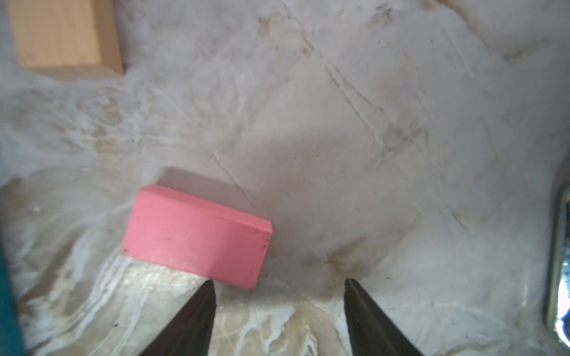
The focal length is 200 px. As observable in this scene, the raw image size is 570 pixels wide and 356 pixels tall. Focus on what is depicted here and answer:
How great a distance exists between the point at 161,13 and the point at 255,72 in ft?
0.158

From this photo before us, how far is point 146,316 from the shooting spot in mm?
104

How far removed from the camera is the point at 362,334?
78 mm

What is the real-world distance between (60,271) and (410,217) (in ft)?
0.604

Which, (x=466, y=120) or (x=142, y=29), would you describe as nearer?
(x=142, y=29)

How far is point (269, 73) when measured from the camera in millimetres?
99

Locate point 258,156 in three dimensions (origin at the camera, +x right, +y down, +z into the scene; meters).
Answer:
(-0.011, -0.010, 0.102)

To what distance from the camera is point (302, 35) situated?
0.326 feet

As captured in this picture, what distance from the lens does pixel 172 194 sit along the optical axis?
9.1cm

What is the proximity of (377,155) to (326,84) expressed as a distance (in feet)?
0.148

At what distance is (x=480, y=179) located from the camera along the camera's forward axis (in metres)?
0.118

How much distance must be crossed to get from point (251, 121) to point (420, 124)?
93 mm

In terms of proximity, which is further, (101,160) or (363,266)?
(363,266)

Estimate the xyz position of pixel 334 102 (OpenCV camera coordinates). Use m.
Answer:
(0.028, -0.036, 0.104)

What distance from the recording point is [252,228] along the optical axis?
0.091 m

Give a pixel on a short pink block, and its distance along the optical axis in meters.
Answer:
[198, 238], 0.088 meters

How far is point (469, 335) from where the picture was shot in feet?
0.419
